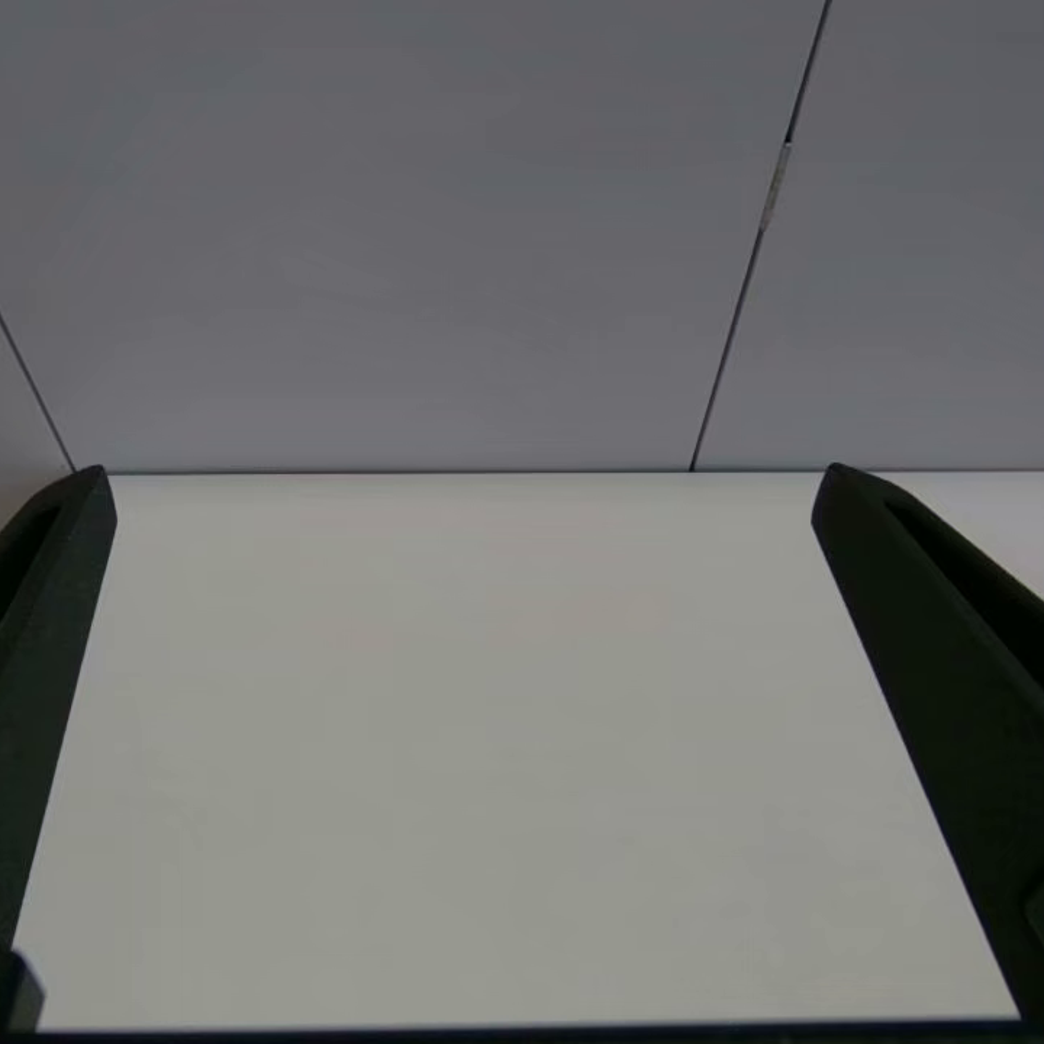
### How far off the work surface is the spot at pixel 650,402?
Its height is 67 mm.

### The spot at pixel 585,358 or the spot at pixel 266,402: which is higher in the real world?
The spot at pixel 585,358 is higher.

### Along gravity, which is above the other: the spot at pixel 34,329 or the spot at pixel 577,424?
It's the spot at pixel 34,329.

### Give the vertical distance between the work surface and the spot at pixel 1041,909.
It's 374 mm up.

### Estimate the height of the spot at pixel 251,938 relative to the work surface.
It's 0 mm up.

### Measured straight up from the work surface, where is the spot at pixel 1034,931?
It's 372 mm up.

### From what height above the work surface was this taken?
It's 460 mm up.

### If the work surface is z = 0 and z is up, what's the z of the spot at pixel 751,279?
Its height is 155 mm.

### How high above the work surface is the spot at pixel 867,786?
Its height is 0 mm.

